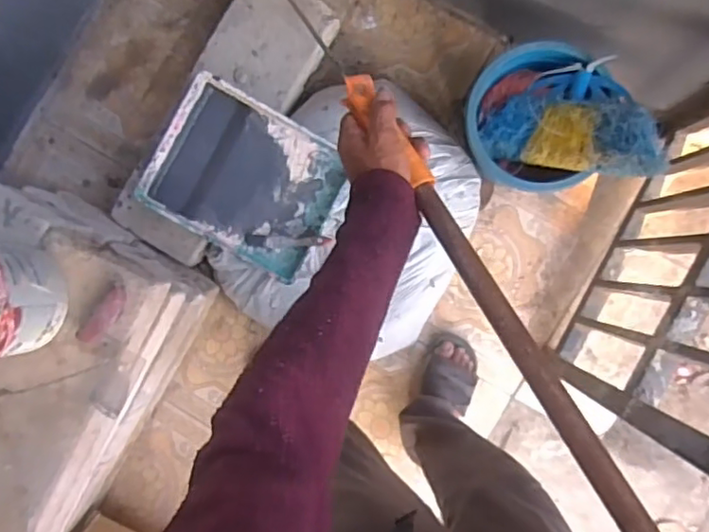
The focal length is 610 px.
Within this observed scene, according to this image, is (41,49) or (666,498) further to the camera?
(666,498)

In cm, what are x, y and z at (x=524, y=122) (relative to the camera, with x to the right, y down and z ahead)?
(30.0, -25.4, 110.4)

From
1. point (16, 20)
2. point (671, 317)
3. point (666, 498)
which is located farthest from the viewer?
point (666, 498)

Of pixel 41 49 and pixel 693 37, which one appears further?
pixel 41 49

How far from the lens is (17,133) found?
134.4cm

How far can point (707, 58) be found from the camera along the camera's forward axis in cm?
101.1

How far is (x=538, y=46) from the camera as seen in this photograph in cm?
109.7

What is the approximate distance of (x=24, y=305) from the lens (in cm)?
81.1

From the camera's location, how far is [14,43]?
1.190 m

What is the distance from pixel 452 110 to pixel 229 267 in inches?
22.82

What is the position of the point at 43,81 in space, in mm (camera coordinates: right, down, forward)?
(-701, -415, 1321)

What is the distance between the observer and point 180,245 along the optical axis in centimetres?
126.4

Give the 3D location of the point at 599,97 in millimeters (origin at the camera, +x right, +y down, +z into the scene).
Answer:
(418, -290, 1079)

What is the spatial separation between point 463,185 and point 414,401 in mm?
449

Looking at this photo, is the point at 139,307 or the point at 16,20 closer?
the point at 139,307

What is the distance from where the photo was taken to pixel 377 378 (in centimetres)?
132.0

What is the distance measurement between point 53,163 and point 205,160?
1.371ft

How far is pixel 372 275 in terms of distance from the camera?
467mm

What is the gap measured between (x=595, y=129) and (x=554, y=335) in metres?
0.465

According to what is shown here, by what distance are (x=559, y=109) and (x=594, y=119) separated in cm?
6.3

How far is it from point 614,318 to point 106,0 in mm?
1321

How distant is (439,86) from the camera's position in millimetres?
1319

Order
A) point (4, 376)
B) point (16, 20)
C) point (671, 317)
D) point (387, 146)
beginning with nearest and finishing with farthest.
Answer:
point (387, 146)
point (671, 317)
point (4, 376)
point (16, 20)
